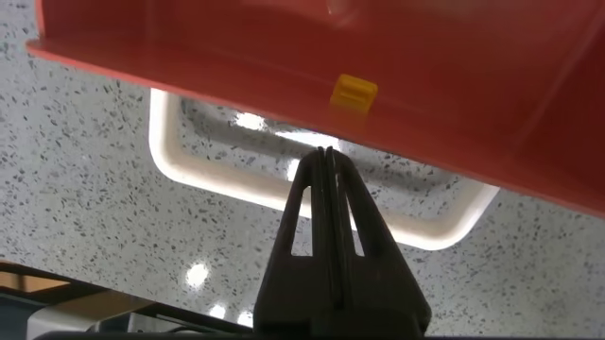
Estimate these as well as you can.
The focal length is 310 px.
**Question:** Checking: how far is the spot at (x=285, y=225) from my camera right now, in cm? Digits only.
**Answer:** 9.5

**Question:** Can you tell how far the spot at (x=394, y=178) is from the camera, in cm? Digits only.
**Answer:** 17.3

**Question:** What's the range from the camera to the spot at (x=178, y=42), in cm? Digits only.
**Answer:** 13.9

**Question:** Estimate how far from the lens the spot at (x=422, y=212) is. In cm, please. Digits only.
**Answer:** 18.2

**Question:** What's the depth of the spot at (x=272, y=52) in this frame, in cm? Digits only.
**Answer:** 14.5

